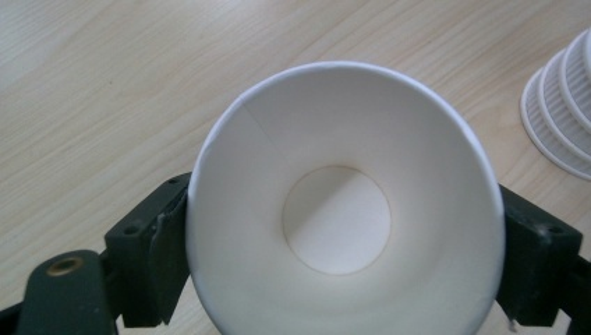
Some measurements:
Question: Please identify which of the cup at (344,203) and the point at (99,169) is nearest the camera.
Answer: The cup at (344,203) is nearer the lens.

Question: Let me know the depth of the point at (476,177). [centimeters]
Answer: The point at (476,177) sits about 7.0 cm away.

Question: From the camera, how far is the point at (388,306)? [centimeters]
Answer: The point at (388,306) sits about 7.9 cm away.

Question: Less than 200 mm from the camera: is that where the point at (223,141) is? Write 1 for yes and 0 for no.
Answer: 1

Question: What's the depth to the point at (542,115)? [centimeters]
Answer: I'd estimate 15.9 cm.

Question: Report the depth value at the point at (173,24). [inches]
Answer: 8.6 in, roughly.

